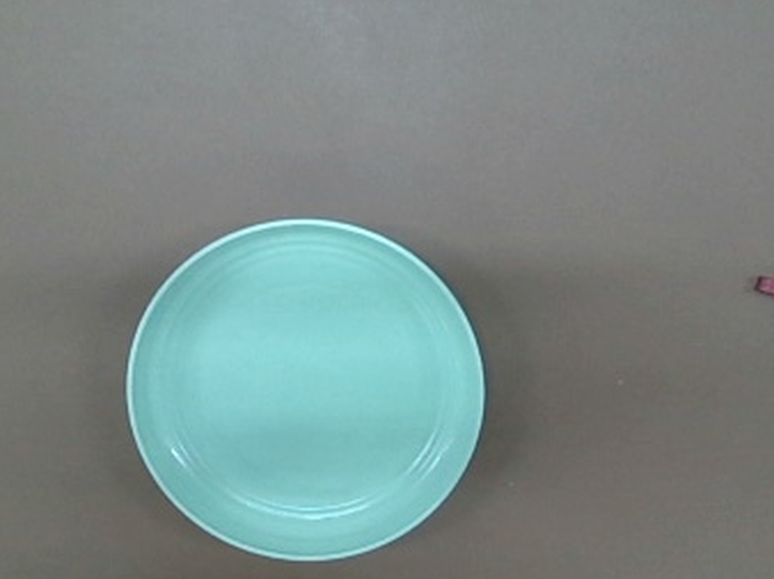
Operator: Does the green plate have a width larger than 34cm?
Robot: no
